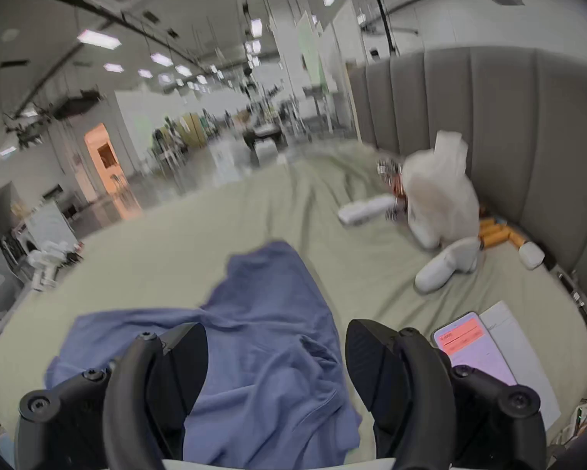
Query: Relative to the camera, is the point at (262, 47) nearer than the point at (106, 286)? Return a boolean.
Result: false
Query: How far does the camera sit from the point at (114, 234)? Tell me briefly.
Result: The point at (114, 234) is at a depth of 810 millimeters.
Query: So is the point at (211, 53) further from the camera than 10000 millimeters, would you say? Return a boolean.
Result: false
Query: the point at (458, 147) vs the point at (143, 163), which is further away
Use a full sentence.
Result: Of the point at (458, 147) and the point at (143, 163), the camera is farther from the point at (143, 163).
Query: From where this photo was taken, how far away is the point at (433, 83)? Use a full sentence.
Result: The point at (433, 83) appears at a camera distance of 386 millimeters.
Query: Please give distance of the point at (262, 47) from the point at (143, 163). Use a full sentence.
Result: The actual distance between the point at (262, 47) and the point at (143, 163) is close to 5174 millimeters.
